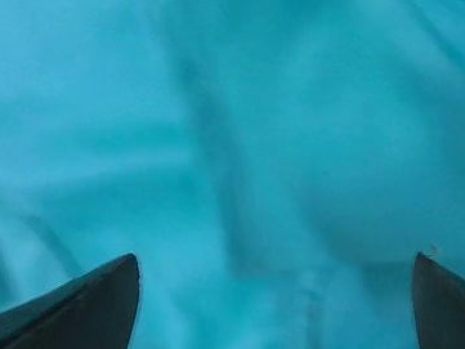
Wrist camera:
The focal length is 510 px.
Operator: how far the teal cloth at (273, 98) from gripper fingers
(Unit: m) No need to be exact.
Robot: 0.07 m
